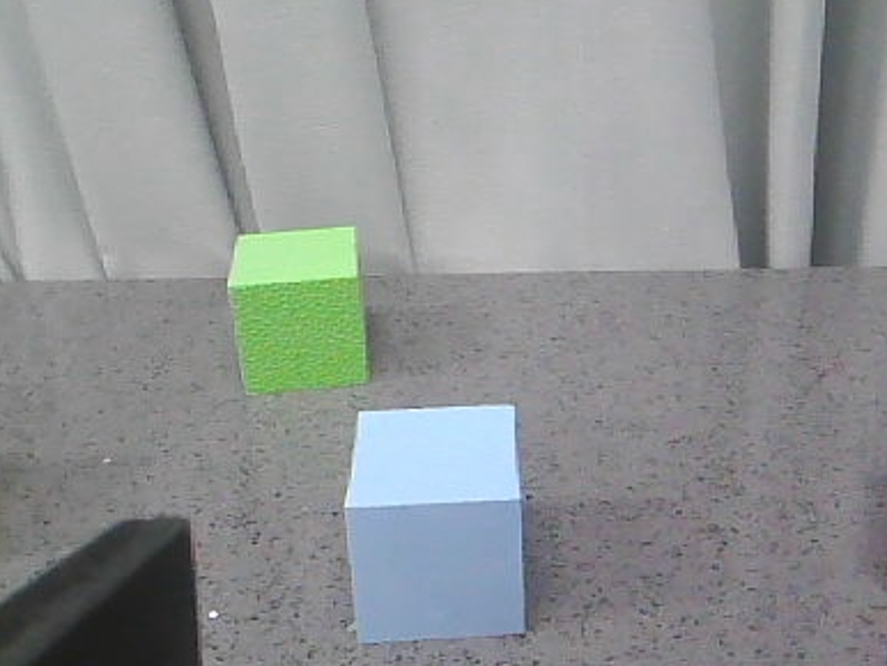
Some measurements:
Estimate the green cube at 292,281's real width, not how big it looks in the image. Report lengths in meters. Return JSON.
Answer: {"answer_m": 0.059}
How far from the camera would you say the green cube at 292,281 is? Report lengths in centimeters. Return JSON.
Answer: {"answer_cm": 53.3}
